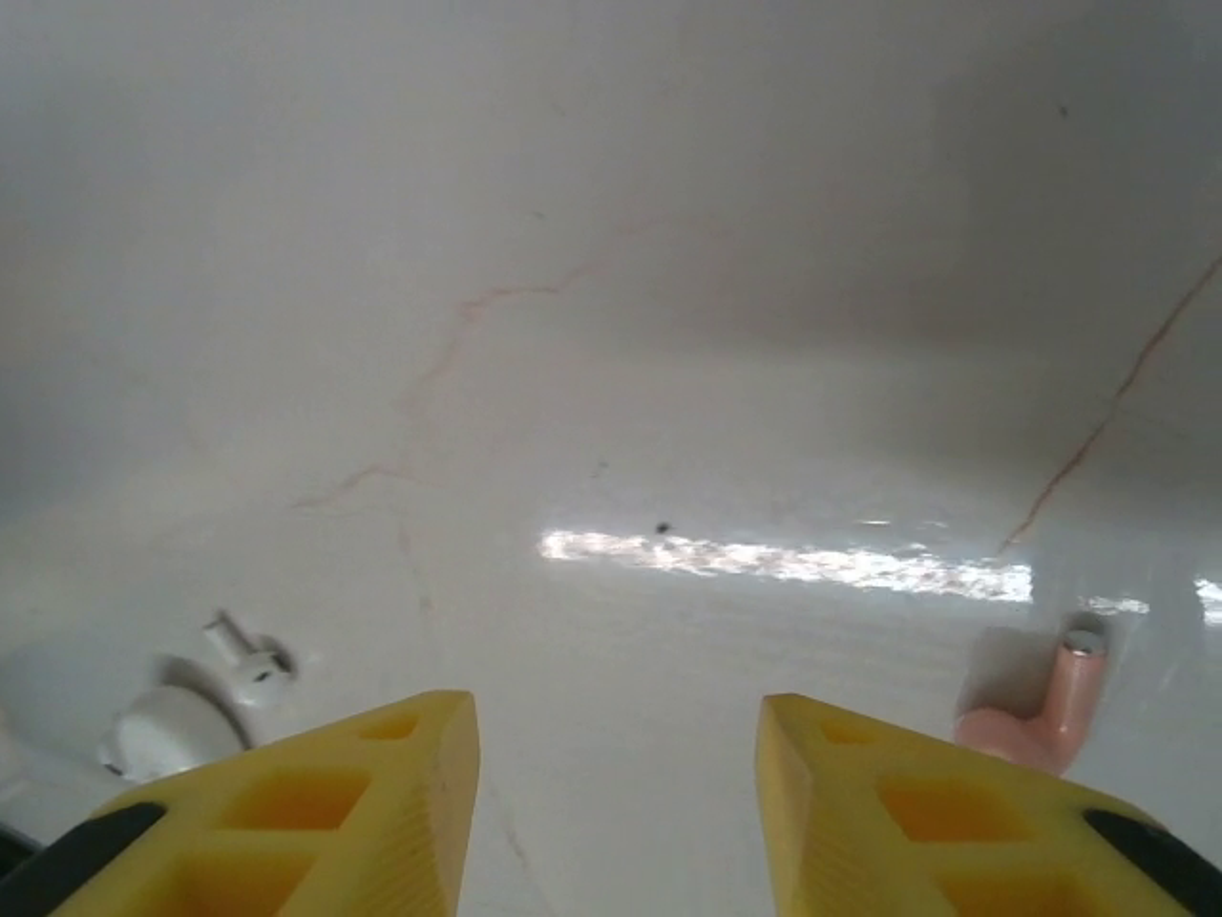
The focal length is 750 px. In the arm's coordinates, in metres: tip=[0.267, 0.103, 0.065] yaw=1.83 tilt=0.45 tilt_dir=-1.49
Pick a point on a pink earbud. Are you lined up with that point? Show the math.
Pink earbud: pixel (1041, 717)
Going straight down, the gripper lands at: (740, 546)
Error right in the image ≈ 0.052 m
Error up in the image ≈ -0.017 m
Image right, in the arm's axes = (cos(yaw), sin(yaw)) = (cos(1.83), sin(1.83)) = (-0.256, 0.967)
Image up, in the arm's axes = (-sin(yaw), cos(yaw)) = (-0.967, -0.256)
Move = error right * image right + error up * image up = 0.052 * (-0.256, 0.967) + (-0.017) * (-0.967, -0.256) = (0.003, 0.055) m
Goal = tip + move = (0.267, 0.103) + (0.003, 0.055) = (0.270, 0.158) m
Distance to move = sqrt(0.003^2 + 0.055^2) = 0.055 m
Lined up (within 0.02 m)? 0.055 >= 0.02, so no
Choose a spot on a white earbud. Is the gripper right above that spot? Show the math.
White earbud: pixel (245, 656)
Going straight down, the gripper lands at: (740, 546)
Error right in the image ≈ -0.149 m
Error up in the image ≈ -0.075 m
Image right, in the arm's axes = (cos(yaw), sin(yaw)) = (cos(1.83), sin(1.83)) = (-0.256, 0.967)
Image up, in the arm's axes = (-sin(yaw), cos(yaw)) = (-0.967, -0.256)
Move = error right * image right + error up * image up = -0.149 * (-0.256, 0.967) + (-0.075) * (-0.967, -0.256) = (0.111, -0.125) m
Goal = tip + move = (0.267, 0.103) + (0.111, -0.125) = (0.378, -0.022) m
Distance to move = sqrt(0.111^2 + (-0.125)^2) = 0.167 m
Lined up (within 0.02 m)? 0.167 >= 0.02, so no
